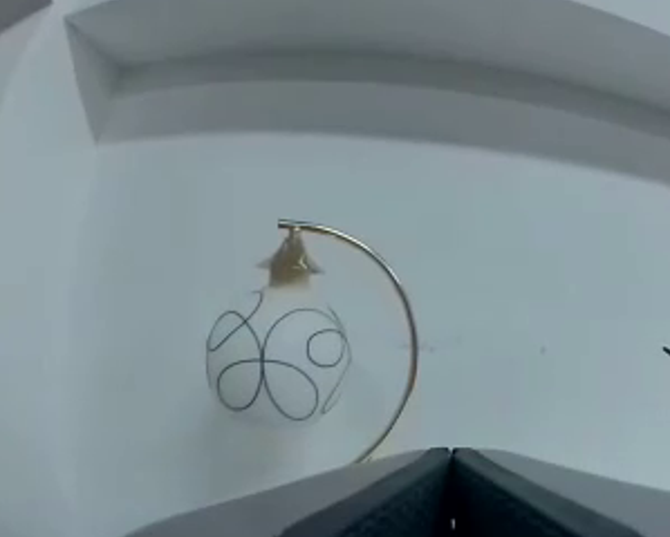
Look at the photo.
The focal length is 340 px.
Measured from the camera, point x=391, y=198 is 45 cm away.
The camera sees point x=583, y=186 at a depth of 40 cm.
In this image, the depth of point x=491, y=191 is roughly 43 cm.
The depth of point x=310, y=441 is 43 cm.
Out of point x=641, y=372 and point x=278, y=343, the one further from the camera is point x=641, y=372.
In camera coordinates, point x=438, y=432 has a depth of 40 cm.
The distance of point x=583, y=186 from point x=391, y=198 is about 29 cm.
